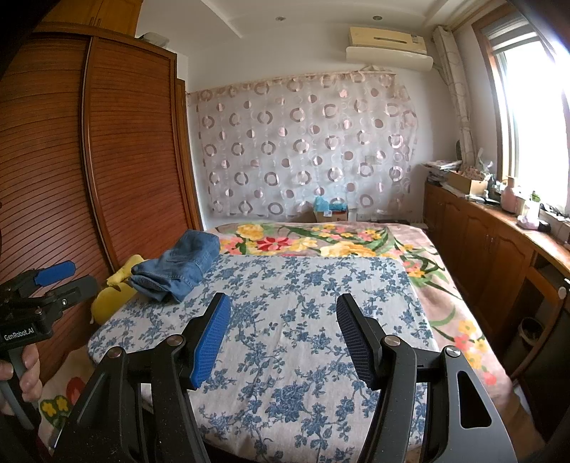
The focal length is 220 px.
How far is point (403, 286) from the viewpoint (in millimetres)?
442

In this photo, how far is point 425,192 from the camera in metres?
1.835

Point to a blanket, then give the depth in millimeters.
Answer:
[321,239], 1317 millimeters

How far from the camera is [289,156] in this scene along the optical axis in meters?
2.006

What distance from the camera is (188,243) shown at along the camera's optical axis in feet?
1.972

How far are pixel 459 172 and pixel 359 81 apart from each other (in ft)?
3.956

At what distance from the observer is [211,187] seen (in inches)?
89.38

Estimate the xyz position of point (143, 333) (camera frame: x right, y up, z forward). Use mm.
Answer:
(-284, -184, 363)

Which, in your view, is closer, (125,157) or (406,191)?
(125,157)

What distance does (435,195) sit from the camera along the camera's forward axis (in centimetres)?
163.3

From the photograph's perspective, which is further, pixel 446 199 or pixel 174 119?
pixel 446 199

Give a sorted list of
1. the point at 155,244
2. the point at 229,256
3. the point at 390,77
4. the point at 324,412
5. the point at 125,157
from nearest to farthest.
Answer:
the point at 324,412 < the point at 229,256 < the point at 125,157 < the point at 155,244 < the point at 390,77

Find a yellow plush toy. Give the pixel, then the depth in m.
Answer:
(112, 297), 0.566 m

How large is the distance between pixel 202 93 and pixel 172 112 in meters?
1.064

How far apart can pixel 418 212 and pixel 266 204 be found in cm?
159.0

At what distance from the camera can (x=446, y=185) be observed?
146.9 centimetres

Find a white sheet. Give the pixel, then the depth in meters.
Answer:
[303,321], 0.391 meters

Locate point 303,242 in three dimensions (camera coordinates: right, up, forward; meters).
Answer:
(0.130, 0.009, 1.287)

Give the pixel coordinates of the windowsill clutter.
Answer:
[527,210]

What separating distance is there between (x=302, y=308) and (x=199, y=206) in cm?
220.7

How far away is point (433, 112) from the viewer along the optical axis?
151.3 cm
